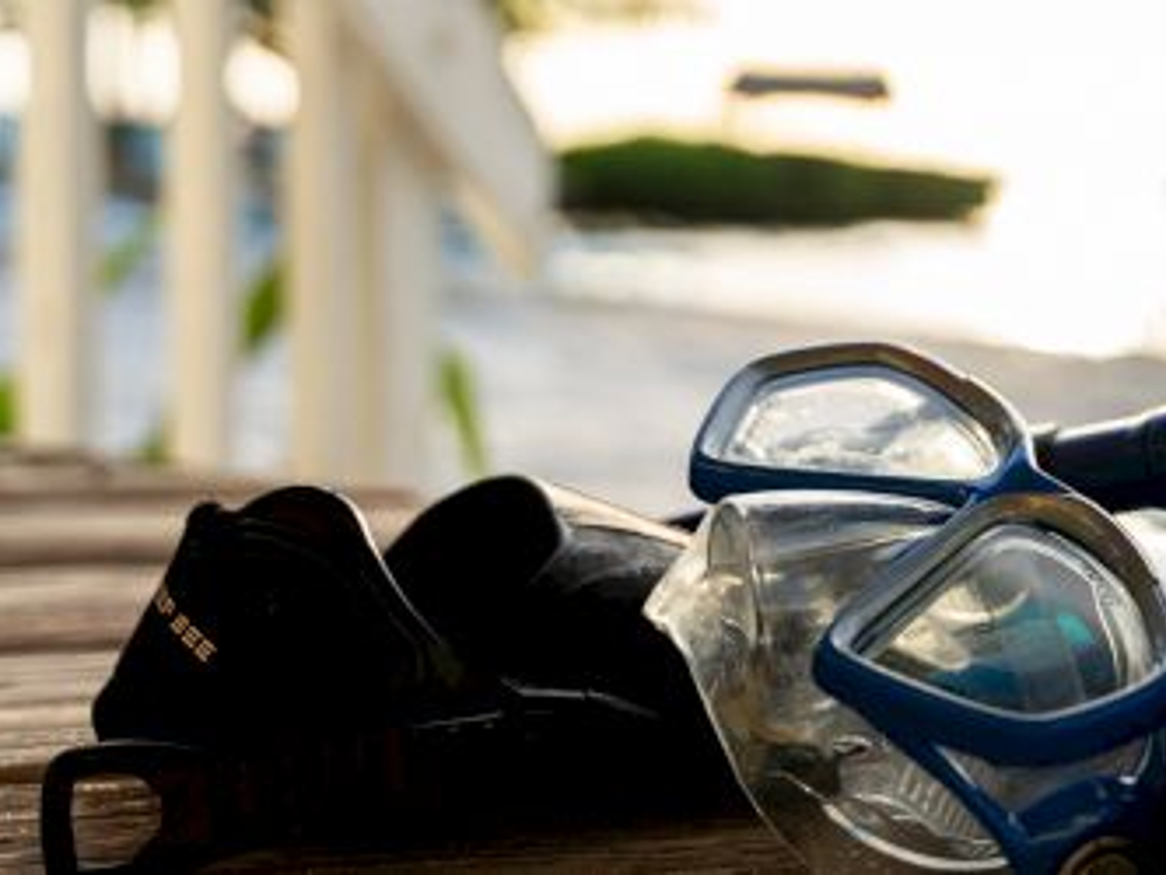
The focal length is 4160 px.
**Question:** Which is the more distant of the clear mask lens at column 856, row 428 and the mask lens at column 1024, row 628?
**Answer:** The clear mask lens.

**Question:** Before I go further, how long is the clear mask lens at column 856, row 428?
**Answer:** 3.3 inches.

